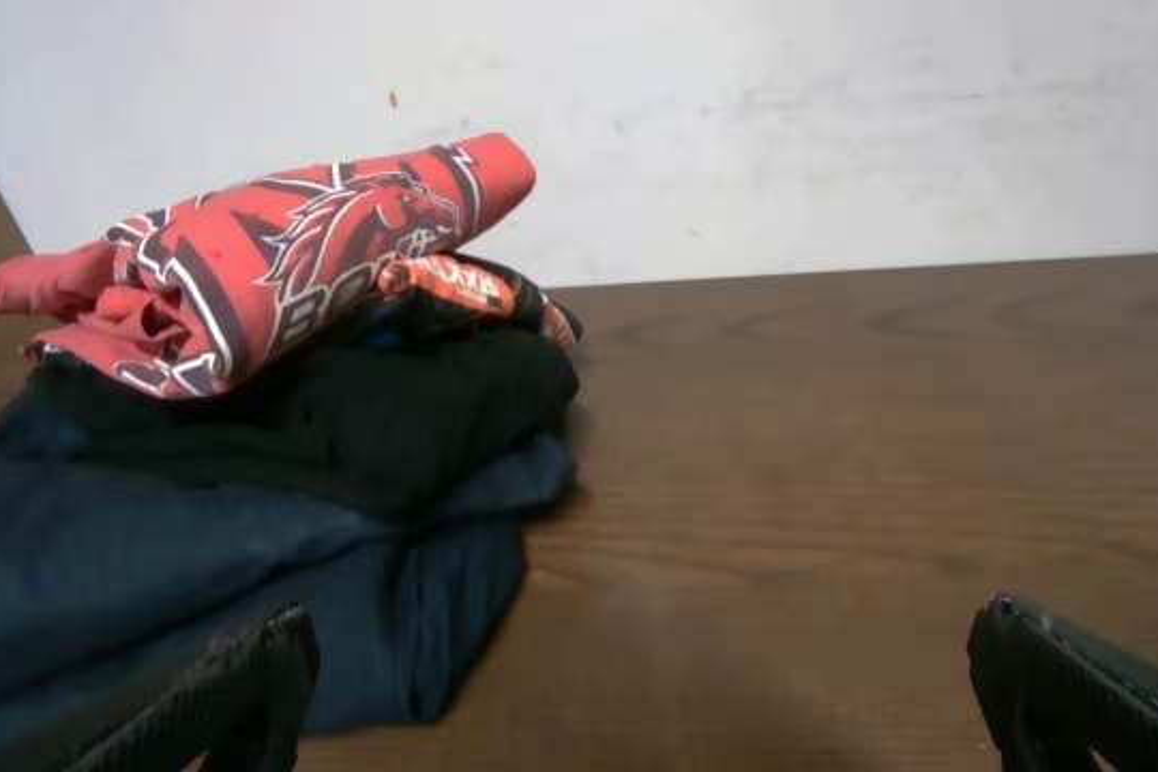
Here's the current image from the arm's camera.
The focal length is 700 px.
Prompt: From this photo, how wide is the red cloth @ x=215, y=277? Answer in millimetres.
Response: Just about 64 millimetres.

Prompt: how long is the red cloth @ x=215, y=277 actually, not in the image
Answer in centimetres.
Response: It's 23.5 centimetres long.

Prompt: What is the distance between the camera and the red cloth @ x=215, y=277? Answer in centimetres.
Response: 23.8 centimetres from the camera.

